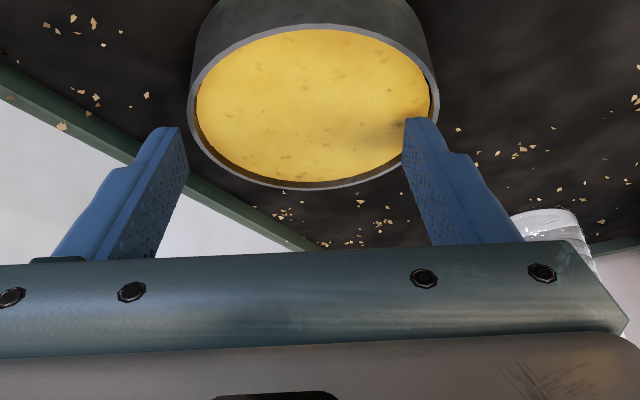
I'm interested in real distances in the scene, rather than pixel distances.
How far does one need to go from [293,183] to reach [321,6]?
0.09 m

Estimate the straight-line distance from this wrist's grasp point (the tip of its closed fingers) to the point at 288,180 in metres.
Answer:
0.04

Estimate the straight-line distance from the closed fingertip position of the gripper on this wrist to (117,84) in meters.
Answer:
0.08

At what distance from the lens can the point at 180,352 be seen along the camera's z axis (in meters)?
0.06

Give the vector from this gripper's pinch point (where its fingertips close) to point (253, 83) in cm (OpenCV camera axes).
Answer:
(-1.3, -1.8, -2.0)

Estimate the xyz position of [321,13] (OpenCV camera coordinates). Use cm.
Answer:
(0.0, -5.4, 12.1)

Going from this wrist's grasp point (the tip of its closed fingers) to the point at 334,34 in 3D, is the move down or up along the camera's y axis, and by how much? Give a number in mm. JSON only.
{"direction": "up", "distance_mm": 29}

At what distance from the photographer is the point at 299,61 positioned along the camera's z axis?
0.13m

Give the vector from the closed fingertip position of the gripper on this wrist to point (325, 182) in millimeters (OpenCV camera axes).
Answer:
(13, 13, 38)

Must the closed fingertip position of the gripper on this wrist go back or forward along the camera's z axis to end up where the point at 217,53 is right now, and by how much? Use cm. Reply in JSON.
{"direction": "back", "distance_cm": 3.5}

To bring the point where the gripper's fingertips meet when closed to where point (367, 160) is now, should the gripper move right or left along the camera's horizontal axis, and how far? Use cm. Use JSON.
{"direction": "right", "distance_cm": 3.1}

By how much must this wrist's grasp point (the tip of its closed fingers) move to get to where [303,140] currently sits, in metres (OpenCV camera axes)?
(0.003, -0.003, 0.009)

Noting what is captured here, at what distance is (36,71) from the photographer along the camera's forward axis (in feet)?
0.55

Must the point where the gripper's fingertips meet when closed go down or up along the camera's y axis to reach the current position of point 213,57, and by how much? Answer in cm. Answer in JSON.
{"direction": "up", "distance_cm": 2.2}

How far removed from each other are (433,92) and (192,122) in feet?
0.29

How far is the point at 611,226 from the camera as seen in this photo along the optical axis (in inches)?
12.99

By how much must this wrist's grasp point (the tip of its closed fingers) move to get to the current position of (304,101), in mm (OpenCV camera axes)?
(4, -14, -12)

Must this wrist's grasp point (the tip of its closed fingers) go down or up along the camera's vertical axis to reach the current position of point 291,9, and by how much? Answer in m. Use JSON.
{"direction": "up", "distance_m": 0.034}

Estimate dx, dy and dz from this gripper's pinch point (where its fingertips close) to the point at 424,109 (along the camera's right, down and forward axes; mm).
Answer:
(50, -13, -5)

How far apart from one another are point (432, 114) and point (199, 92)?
0.09m
